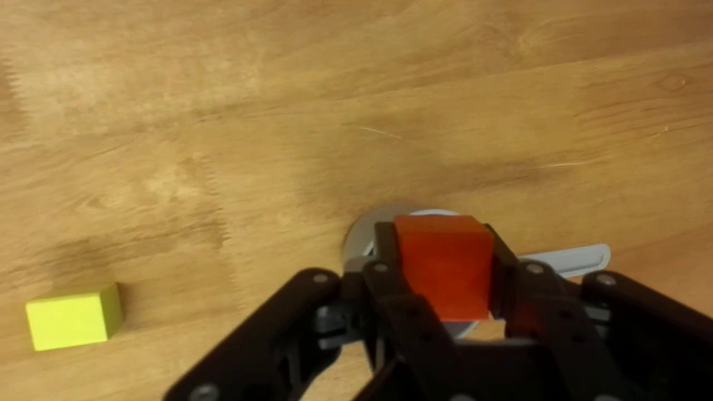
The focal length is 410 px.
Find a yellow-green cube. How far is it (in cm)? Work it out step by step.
Location: (75, 318)
Opposite edges: (71, 290), (79, 344)
Span in pixels = sqrt((79 - 71)^2 + (344 - 290)^2) = 55 px
True span: about 3.0 cm
Depth = focal length * true span / span in pixels = 410 * 3.0 / 55 = 22.4 cm
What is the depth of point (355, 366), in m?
0.298
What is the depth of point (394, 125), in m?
0.268
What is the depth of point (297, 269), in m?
0.271
